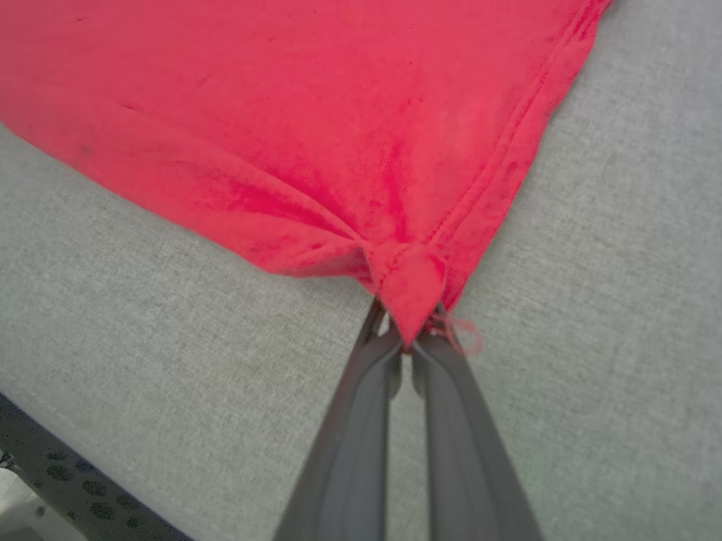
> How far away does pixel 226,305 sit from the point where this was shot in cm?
~15.3 cm
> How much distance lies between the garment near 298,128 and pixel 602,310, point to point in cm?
~14.6 cm
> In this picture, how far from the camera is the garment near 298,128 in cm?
~16.3 cm
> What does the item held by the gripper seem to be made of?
It seems to be made of soft fabric.
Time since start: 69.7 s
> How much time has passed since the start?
69.7 s
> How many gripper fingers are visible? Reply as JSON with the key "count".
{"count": 2}
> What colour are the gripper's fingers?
Dark grey
